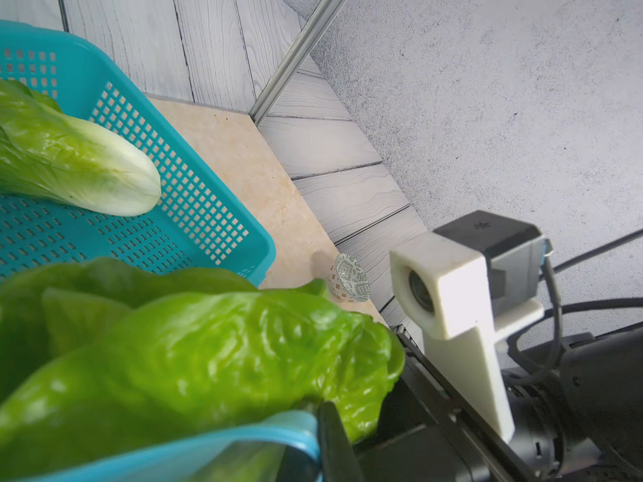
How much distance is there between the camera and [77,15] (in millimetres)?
361

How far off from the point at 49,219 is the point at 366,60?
659 millimetres

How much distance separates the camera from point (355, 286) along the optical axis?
0.604 m

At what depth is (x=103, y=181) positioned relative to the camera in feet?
0.878

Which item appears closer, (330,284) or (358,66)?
(330,284)

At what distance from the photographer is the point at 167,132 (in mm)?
338

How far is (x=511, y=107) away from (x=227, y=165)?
57.5 cm

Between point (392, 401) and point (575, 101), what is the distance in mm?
651

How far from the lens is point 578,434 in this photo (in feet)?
0.468

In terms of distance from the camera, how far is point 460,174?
2.061 ft

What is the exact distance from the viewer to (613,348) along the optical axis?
0.137 meters

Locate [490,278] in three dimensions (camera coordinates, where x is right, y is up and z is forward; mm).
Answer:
(51, -11, 84)

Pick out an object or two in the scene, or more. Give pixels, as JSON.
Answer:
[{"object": "clear bag", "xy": [164, 450]}]

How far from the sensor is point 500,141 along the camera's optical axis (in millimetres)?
583

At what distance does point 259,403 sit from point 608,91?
72.4 cm

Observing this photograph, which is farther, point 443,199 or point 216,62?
point 443,199

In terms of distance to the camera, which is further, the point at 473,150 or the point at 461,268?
the point at 473,150

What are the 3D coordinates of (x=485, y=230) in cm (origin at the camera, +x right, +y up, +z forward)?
(5.5, 0.3, 9.4)
